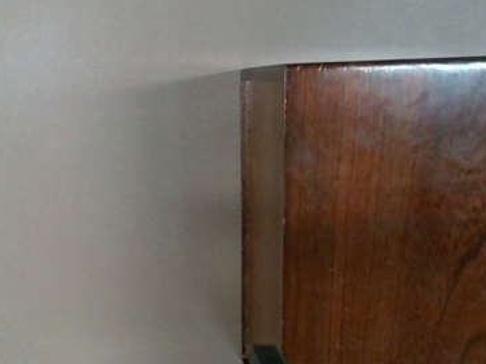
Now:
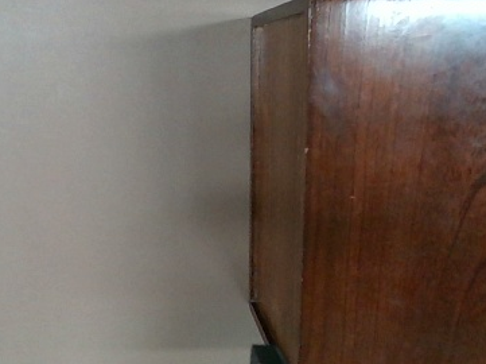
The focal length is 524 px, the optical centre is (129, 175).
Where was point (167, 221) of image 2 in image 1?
[157, 273]
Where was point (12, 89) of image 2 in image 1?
[1, 140]
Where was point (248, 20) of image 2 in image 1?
[237, 73]
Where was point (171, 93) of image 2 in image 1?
[160, 145]
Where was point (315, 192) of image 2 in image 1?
[294, 263]
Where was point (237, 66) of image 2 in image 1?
[227, 118]
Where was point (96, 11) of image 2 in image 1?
[84, 63]
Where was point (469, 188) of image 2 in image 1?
[455, 261]
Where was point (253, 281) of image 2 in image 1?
[245, 336]
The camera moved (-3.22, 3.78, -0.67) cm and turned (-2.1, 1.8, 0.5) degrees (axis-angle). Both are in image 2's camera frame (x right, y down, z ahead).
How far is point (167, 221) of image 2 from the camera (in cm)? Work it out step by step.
In image 1: (157, 273)
Lens distortion: small
With the camera's turn undone = (157, 273) rotated by (2.1, -1.8, -0.5) degrees = (141, 253)
Parallax in y = 253 - 221 = 32 px
Pixels from centre = 253 - 175 = 78 px
Depth = (focal length * move down - pixels from centre * move ahead) / parallax = (524 * 3.78 - 78 * (-0.67)) / 32 = (1980.72 - (-52.26)) / 32 = 2032.98 / 32 = 63.5 cm
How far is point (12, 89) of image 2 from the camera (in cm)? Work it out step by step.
In image 1: (1, 140)
Lens distortion: small
With the camera's turn undone = (1, 140) rotated by (2.1, -1.8, -0.5) degrees = (-17, 121)
Parallax in y = 121 - 89 = 32 px
Pixels from centre = 121 - 175 = -54 px
Depth = (focal length * move down - pixels from centre * move ahead) / parallax = (524 * 3.78 - (-54) * (-0.67)) / 32 = (1980.72 - 36.18) / 32 = 1944.54 / 32 = 60.8 cm
